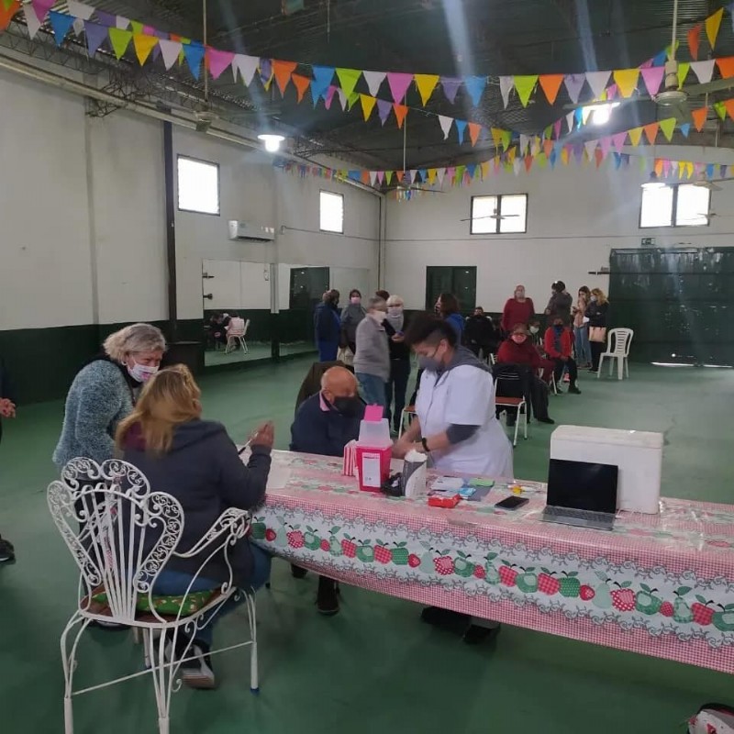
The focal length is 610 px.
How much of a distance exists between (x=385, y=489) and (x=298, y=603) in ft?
3.27

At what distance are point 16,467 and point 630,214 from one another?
11.7 metres

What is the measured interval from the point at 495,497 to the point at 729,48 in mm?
7550

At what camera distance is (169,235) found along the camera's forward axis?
8.99m

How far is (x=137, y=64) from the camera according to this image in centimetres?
746

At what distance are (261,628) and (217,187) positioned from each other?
339 inches

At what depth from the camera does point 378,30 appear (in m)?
6.79

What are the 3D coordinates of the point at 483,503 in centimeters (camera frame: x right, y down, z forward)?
(40, 47, 209)

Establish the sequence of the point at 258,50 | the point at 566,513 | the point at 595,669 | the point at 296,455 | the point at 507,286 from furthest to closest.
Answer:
the point at 507,286, the point at 258,50, the point at 296,455, the point at 595,669, the point at 566,513

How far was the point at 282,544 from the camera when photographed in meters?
2.17

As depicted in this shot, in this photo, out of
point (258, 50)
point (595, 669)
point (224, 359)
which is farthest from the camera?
point (224, 359)

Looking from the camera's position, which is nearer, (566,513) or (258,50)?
(566,513)

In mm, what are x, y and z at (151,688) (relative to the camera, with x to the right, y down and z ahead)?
(-777, 1161, 2197)

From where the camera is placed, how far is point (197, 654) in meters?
2.16

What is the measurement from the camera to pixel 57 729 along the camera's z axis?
6.57 feet

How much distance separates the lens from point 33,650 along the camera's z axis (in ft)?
8.01

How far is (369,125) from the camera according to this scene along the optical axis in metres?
10.4

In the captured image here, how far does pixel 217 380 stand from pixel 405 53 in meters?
5.27

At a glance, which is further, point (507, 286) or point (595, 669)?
point (507, 286)

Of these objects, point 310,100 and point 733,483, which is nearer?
point 733,483

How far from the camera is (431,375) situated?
257cm

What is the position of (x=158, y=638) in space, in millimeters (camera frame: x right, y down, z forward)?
(-827, 1075, 2412)

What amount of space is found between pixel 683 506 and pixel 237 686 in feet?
5.59
